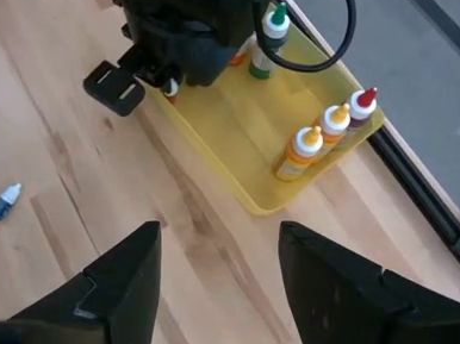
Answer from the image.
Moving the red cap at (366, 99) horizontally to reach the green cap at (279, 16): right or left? left
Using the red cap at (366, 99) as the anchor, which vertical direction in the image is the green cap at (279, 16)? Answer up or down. up
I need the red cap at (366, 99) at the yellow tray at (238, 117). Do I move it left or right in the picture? left
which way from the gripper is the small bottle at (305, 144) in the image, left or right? right
